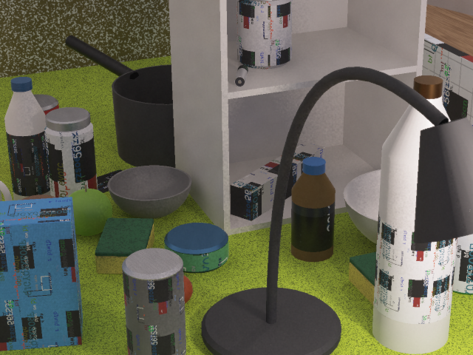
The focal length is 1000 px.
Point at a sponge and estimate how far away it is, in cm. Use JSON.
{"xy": [122, 242], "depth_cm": 130.4}
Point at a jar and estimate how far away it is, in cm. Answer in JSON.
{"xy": [70, 151], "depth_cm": 140.4}
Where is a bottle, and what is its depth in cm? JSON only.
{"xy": [26, 142], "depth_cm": 144.2}
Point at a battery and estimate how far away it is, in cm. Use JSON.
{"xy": [241, 75], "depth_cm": 132.2}
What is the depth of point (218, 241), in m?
1.30
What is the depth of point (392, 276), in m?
1.10
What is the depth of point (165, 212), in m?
1.42
